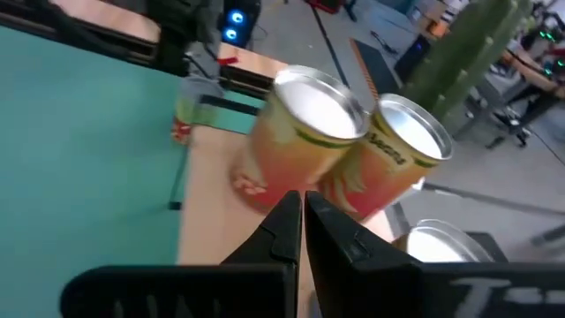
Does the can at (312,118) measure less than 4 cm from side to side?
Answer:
No
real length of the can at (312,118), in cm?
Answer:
Approximately 11.3 cm
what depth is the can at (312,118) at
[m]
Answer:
Approximately 0.169 m
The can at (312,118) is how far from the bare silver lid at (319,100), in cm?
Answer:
Approximately 2.2 cm
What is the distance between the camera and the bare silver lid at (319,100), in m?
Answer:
Approximately 0.185 m
